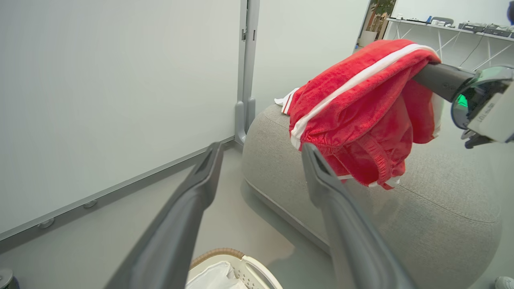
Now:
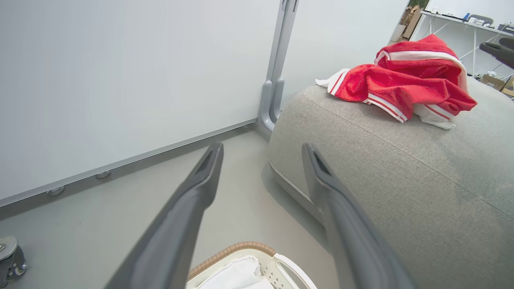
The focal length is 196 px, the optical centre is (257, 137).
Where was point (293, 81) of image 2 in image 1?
[263, 99]
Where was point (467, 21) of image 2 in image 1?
[430, 24]
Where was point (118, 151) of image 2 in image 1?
[103, 180]
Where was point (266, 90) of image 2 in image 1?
[238, 109]
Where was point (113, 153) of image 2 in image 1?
[98, 183]
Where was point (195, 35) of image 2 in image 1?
[164, 71]
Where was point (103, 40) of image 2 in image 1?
[82, 86]
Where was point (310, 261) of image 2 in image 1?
[286, 264]
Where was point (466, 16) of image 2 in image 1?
[429, 19]
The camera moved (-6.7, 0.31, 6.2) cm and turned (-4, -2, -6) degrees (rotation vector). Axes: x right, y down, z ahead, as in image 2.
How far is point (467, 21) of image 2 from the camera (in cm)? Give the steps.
Same point in image 1: (430, 24)
Lens distortion: too large to triangulate
Depth by eye: about 252.2 cm
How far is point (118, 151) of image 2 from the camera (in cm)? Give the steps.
Same point in image 1: (103, 180)
Lens distortion: too large to triangulate
Depth by eye: about 50.4 cm
